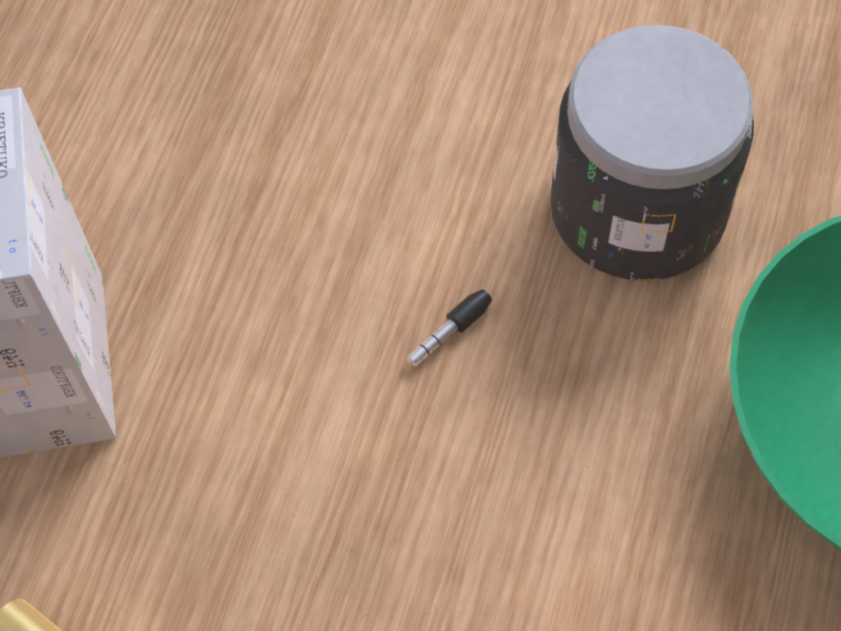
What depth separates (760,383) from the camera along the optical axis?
2.276 ft

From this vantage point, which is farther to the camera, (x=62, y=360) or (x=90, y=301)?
(x=90, y=301)

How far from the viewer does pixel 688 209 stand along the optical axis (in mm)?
685

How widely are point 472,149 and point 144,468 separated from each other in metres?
0.236

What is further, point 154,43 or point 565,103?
point 154,43

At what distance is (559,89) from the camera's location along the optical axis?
0.801 meters

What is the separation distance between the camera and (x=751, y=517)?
69.0 centimetres

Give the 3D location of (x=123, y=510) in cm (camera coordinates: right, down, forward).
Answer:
(-13.7, 9.0, 69.8)

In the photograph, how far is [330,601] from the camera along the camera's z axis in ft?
2.219

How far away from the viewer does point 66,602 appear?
2.226 ft

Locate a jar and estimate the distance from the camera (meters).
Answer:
[650, 151], 0.666 meters

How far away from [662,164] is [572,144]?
4.7 centimetres

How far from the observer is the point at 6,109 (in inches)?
23.87

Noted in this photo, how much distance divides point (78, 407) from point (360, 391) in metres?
0.133

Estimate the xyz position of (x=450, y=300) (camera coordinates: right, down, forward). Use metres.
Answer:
(0.015, -0.007, 0.745)

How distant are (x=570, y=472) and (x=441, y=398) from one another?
0.232 ft

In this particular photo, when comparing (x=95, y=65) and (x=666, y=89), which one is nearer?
(x=666, y=89)

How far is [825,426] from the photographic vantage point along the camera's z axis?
705mm
